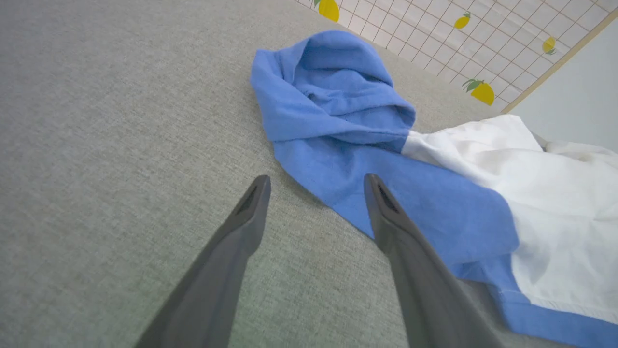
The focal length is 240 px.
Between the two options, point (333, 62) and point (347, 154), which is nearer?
point (347, 154)

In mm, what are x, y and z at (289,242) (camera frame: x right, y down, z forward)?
(-10, 44, 133)

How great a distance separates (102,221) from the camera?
11.5 cm

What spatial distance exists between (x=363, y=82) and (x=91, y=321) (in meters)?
0.217

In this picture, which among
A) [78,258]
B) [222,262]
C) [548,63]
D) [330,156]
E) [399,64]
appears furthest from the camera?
[548,63]

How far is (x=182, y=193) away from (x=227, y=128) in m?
0.053

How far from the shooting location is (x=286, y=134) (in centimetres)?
14.9

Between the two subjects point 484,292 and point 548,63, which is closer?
point 484,292

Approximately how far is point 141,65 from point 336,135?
159mm

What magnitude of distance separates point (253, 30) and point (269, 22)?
1.35 inches

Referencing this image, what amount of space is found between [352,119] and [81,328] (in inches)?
7.46

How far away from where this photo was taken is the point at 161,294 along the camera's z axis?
10.6cm

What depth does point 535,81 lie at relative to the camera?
0.671 meters

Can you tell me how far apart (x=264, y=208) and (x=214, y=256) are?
31 mm

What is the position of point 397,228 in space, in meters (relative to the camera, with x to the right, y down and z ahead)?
(0.030, 0.021, 0.079)

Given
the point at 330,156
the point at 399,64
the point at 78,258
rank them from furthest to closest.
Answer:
1. the point at 399,64
2. the point at 330,156
3. the point at 78,258

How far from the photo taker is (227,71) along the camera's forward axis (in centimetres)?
19.8

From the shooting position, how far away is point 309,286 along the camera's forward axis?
0.123 m

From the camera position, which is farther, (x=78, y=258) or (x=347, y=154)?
(x=347, y=154)

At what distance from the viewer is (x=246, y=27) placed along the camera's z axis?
25.2 cm

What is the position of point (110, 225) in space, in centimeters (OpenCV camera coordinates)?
(-9.8, 3.0, 11.5)

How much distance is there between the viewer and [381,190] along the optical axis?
97 mm

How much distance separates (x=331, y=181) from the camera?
151mm
